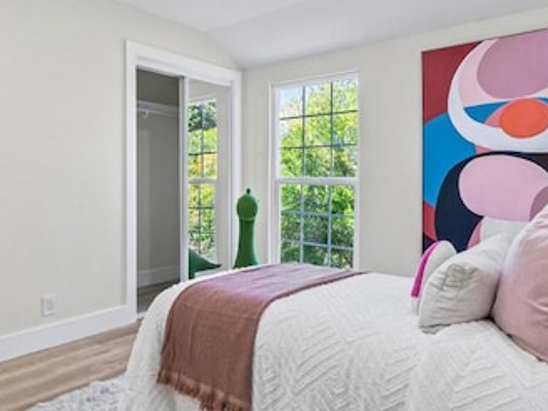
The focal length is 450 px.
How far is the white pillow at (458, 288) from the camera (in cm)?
136.2
